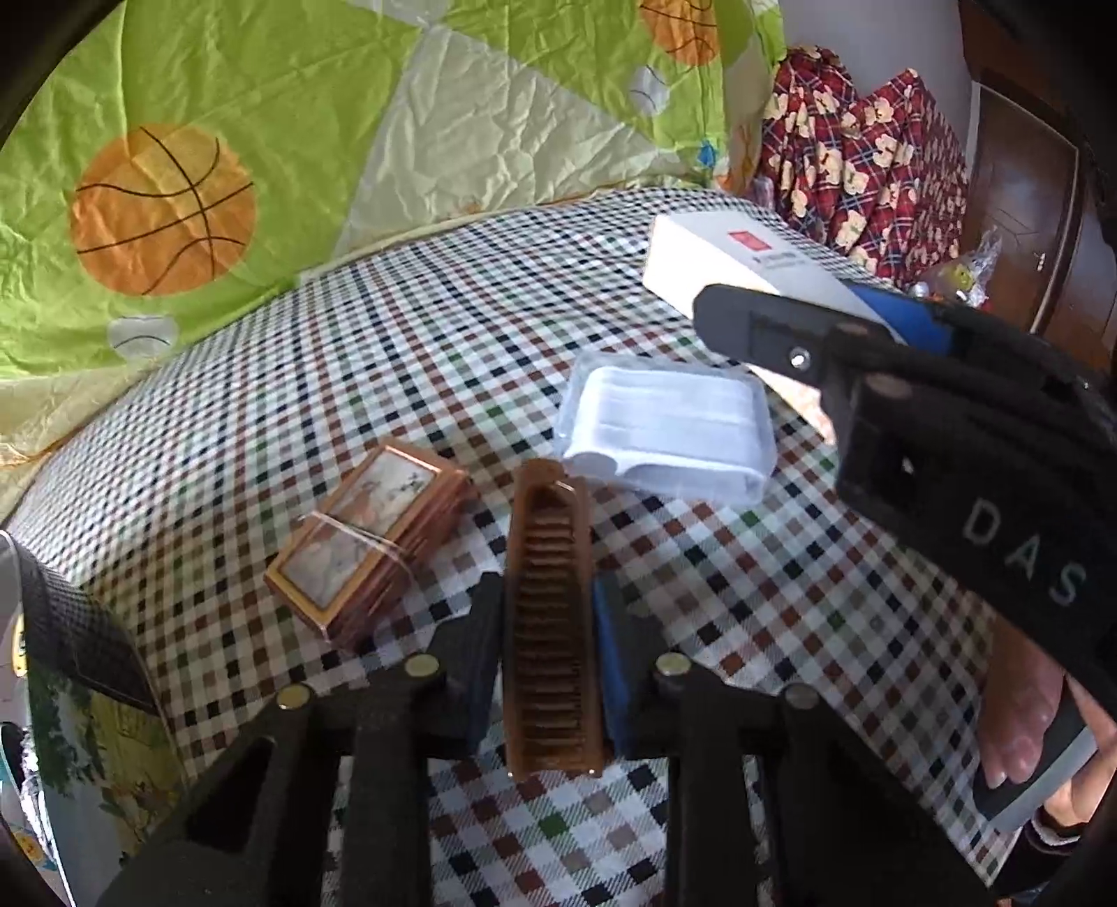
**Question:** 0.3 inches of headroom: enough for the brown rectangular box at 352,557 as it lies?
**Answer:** No.

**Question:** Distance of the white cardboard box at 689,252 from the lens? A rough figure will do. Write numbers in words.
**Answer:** Four inches.

